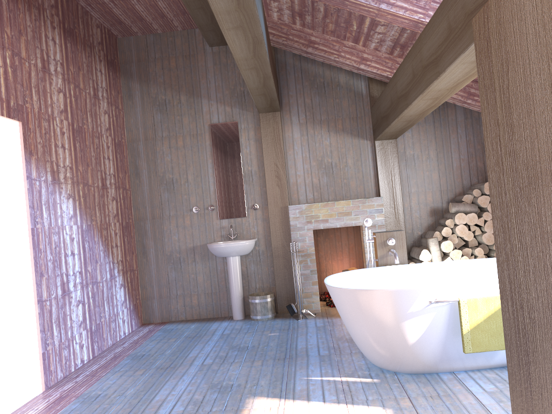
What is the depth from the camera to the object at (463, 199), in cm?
562.9
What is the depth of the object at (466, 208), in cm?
543.4
